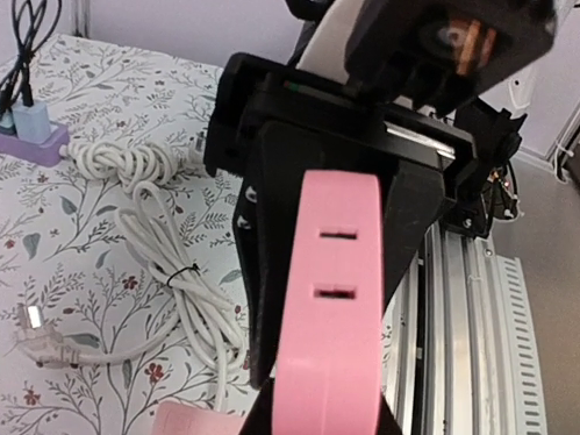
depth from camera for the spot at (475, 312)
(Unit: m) 0.379
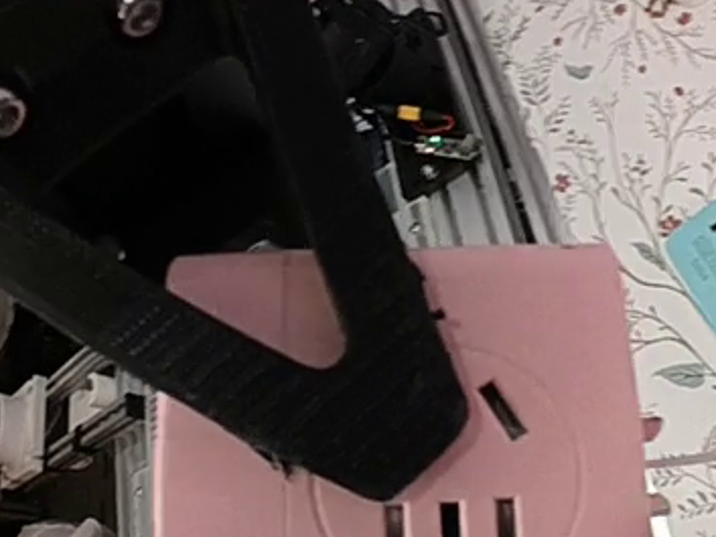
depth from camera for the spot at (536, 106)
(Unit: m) 0.504
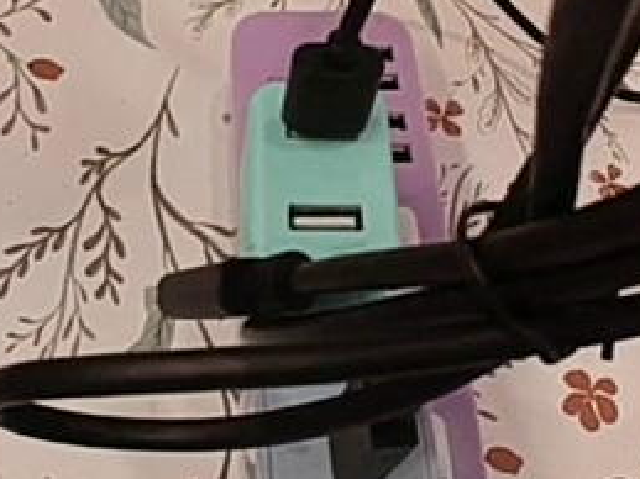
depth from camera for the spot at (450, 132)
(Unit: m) 0.244
